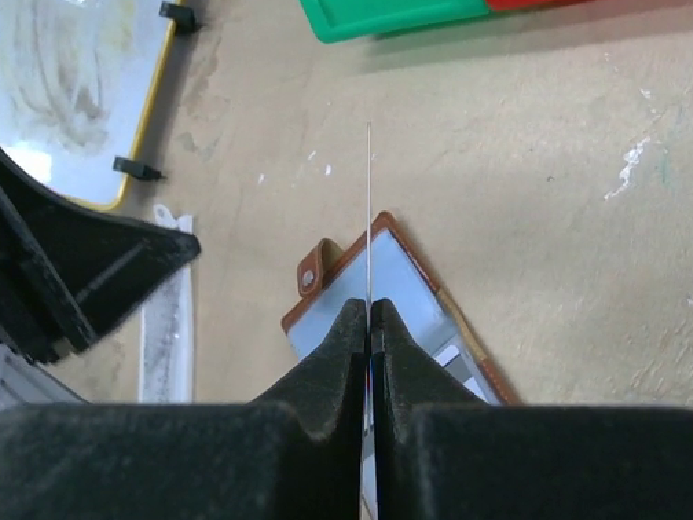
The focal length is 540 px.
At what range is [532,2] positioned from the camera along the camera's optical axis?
237 mm

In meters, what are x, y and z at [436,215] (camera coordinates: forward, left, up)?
(0.287, -0.048, 0.024)

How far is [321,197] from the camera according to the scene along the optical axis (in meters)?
0.354

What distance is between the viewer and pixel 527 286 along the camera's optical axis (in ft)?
0.805

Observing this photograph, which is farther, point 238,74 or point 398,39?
point 238,74

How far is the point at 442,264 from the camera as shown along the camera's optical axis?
0.280 meters

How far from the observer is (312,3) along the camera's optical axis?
31.6 cm

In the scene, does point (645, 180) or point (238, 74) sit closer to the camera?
point (645, 180)

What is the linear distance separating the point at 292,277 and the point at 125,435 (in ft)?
1.072

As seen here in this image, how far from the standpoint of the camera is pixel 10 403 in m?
0.685

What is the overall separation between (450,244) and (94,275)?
174 mm

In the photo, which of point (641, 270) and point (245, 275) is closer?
point (641, 270)

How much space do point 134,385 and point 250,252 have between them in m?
0.186

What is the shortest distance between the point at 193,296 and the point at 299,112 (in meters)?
0.171

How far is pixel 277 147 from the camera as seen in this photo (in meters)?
0.396

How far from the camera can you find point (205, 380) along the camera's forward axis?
1.344 feet

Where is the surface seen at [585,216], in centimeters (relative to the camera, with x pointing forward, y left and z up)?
(23.2, -10.5, 1.9)

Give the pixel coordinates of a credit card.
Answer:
(369, 191)
